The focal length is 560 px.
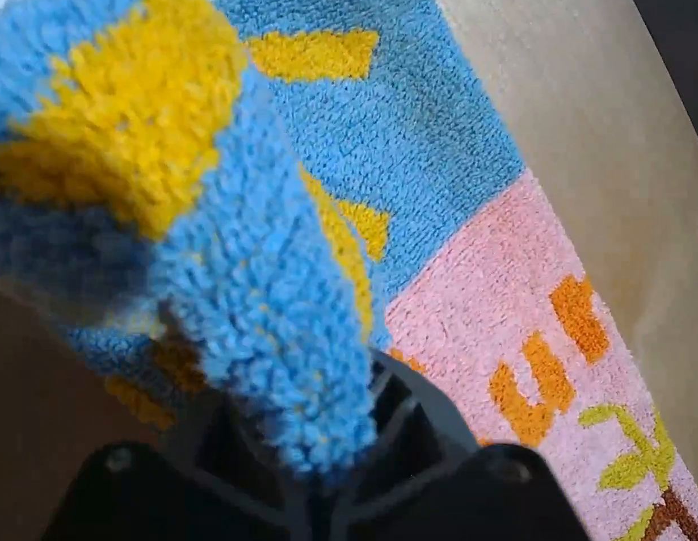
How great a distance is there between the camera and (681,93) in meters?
0.82

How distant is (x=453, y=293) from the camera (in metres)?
0.19

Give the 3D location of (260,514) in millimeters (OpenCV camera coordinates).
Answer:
(-12, 32, 74)

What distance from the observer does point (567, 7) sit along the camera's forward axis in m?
0.25

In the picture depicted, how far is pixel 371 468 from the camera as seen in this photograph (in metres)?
0.09

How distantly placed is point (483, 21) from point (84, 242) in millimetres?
194

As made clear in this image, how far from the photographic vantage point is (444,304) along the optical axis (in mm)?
185

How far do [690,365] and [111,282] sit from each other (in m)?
0.32

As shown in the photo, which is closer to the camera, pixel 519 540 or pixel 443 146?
pixel 519 540

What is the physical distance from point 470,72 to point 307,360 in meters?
0.14

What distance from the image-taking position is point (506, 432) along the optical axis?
0.20 metres

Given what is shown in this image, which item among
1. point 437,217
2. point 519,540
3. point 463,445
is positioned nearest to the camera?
point 519,540

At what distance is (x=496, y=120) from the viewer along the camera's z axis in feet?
0.66

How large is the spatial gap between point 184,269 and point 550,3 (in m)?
0.24

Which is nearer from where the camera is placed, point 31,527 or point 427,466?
point 427,466

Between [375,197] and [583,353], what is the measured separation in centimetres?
11.7

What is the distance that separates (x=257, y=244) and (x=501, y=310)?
13.4 cm

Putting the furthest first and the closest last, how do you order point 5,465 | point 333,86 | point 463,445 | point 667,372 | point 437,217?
point 667,372
point 437,217
point 333,86
point 5,465
point 463,445

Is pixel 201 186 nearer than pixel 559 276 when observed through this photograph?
Yes

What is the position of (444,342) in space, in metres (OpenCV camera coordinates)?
(0.031, 0.024, 0.184)

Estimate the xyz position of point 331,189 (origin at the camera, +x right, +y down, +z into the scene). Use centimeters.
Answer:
(-0.5, -2.3, 16.1)

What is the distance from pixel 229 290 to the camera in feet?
0.28

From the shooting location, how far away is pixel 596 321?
0.23 m
